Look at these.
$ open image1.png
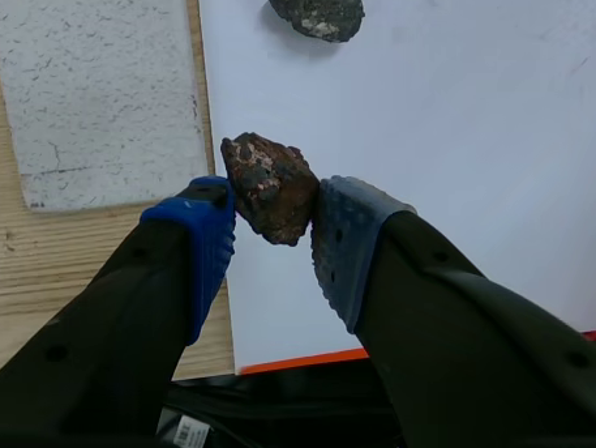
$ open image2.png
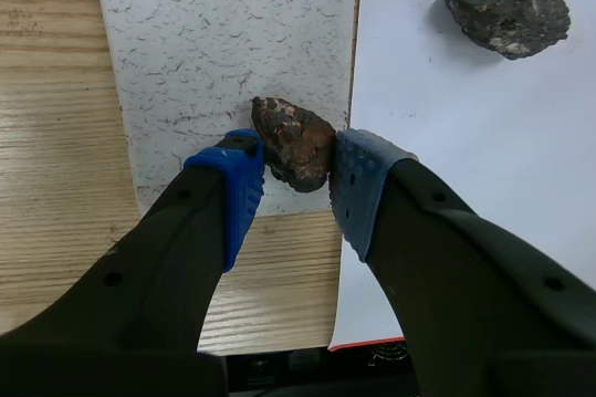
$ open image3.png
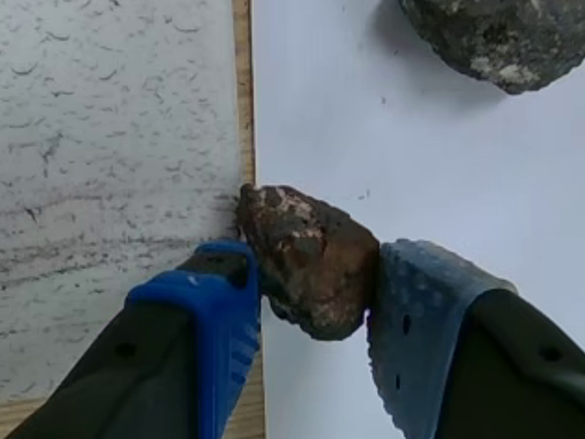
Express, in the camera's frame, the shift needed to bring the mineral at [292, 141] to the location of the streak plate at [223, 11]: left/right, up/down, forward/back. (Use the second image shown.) left by 18 millimeters, then up by 31 millimeters, then back by 22 millimeters
